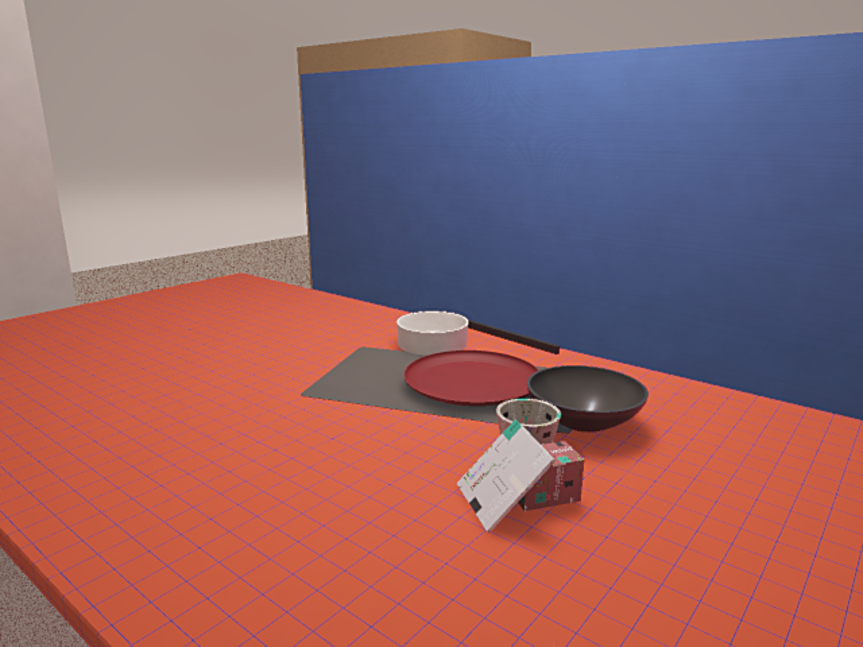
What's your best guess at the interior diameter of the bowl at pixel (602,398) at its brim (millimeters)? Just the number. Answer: 155
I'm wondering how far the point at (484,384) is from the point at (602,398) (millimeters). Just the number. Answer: 183
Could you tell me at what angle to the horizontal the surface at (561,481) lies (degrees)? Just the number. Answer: 90
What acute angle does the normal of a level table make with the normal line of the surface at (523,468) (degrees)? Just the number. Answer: 46
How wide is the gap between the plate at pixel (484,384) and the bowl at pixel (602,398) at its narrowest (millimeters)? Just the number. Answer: 22
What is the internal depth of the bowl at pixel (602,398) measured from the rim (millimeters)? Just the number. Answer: 51
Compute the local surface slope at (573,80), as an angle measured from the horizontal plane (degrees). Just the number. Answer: 90
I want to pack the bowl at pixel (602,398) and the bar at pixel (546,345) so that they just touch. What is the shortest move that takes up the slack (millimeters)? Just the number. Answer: 195
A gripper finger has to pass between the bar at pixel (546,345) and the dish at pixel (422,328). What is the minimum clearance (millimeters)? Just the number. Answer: 53
